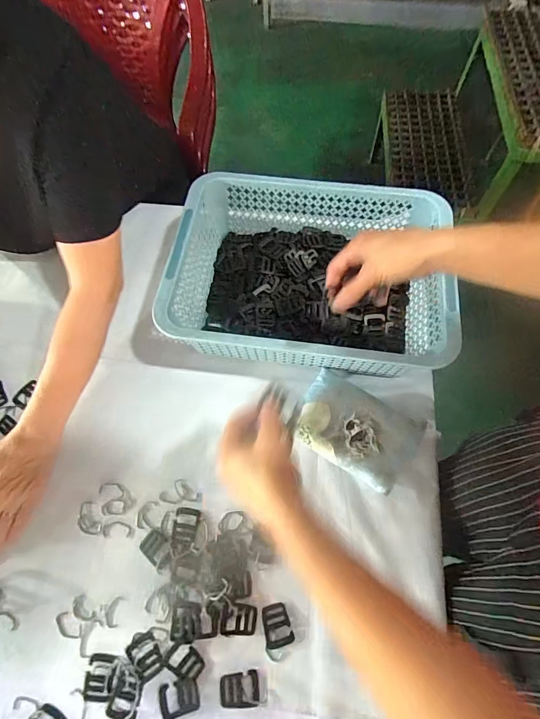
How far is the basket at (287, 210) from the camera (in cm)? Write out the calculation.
Edge pixels: (159, 282), (460, 315)
Real size ≈ 46.2 cm
Size in the image = √((460 − 159)² + (315 − 282)²) = 303 px
Focal length ≈ 390 px
Depth = focal length × real size / size in the image = 390 × 46.2 / 303 = 59.5 cm
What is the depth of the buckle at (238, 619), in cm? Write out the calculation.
Edge pixels: (219, 619), (257, 619)
Real size ≈ 4.4 cm
Size in the image = 257 − 219 = 38 px
Depth = focal length × real size / size in the image = 390 × 4.4 / 38 = 45.2 cm
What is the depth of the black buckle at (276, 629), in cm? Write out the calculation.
Edge pixels: (269, 604), (282, 648)
Real size ≈ 5.3 cm
Size in the image = √((282 − 269)² + (648 − 604)²) = 46 px
Depth = focal length × real size / size in the image = 390 × 5.3 / 46 = 44.9 cm
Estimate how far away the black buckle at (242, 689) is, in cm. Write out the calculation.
Edge pixels: (219, 689), (259, 689)
Real size ≈ 4.5 cm
Size in the image = 259 − 219 = 40 px
Depth = focal length × real size / size in the image = 390 × 4.5 / 40 = 43.9 cm
